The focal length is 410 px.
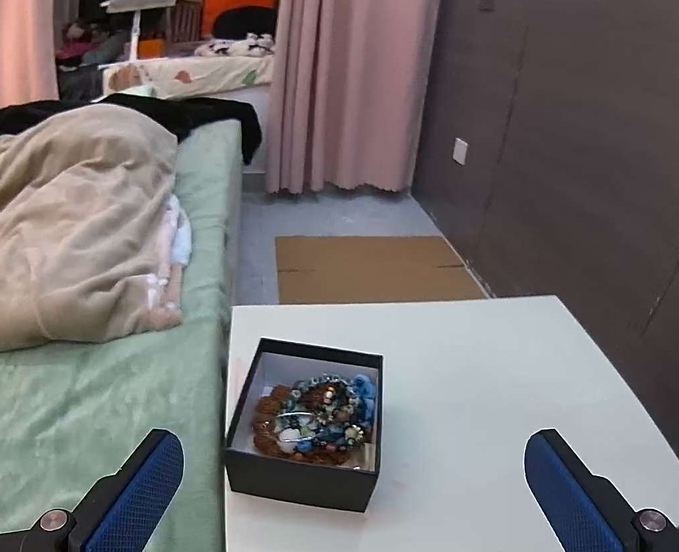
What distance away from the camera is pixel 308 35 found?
142.9cm

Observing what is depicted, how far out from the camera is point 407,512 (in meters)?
0.270

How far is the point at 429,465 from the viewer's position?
30.8 centimetres

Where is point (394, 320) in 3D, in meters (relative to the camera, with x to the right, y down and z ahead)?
(0.063, 0.051, 0.470)

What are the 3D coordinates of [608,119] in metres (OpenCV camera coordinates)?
(0.620, -0.383, 0.761)

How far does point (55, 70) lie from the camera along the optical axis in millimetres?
1339

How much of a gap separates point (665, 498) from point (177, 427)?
46.8cm

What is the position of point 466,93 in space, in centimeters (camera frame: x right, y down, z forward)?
(48.0, -71.0, 141.6)

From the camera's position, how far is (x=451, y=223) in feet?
5.302

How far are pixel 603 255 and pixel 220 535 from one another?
0.937 m

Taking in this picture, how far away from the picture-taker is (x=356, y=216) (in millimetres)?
1759

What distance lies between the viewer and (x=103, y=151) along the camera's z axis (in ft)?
1.983

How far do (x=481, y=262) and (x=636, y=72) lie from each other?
2.815ft

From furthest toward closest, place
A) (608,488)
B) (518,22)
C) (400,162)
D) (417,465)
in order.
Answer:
(400,162), (518,22), (417,465), (608,488)

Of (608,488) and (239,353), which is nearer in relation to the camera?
(608,488)

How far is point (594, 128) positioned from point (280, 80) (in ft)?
3.868

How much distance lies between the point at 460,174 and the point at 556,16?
0.747 m

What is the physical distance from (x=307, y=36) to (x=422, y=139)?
0.732m

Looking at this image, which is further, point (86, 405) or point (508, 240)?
point (508, 240)

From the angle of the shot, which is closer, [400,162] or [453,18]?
[453,18]

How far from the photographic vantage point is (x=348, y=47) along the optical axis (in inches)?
59.80

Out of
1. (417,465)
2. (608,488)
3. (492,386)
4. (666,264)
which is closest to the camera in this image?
(608,488)

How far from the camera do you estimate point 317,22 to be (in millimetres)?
1422
